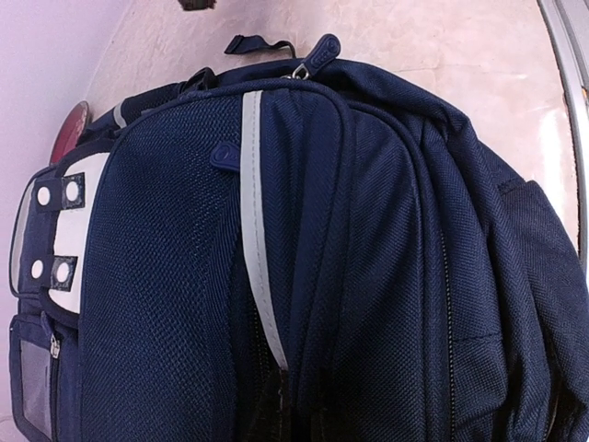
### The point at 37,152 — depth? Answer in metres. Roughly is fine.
0.47 metres

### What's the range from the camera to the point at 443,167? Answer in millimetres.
117 millimetres

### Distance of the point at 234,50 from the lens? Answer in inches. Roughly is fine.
12 inches

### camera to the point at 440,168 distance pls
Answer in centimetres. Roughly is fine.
12 centimetres

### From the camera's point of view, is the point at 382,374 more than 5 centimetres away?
yes

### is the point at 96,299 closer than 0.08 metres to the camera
no

